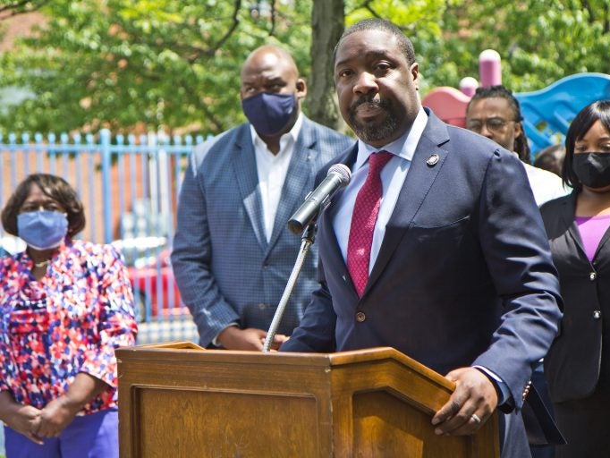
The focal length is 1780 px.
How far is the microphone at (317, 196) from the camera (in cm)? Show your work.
Edges: (347, 166), (290, 231)
Physical size parallel to the image plane: about 24.4 cm
Apparent size = sqrt((347 - 290)^2 + (231 - 166)^2) = 86 px
Distance = focal length * physical size / apparent size = 1780 * 24.4 / 86 = 505.0 cm
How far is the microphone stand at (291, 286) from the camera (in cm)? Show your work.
Edges: (312, 224), (267, 352)
Physical size parallel to the image plane: about 37.1 cm
Apparent size = sqrt((312 - 267)^2 + (352 - 224)^2) = 136 px
Distance = focal length * physical size / apparent size = 1780 * 37.1 / 136 = 485.6 cm
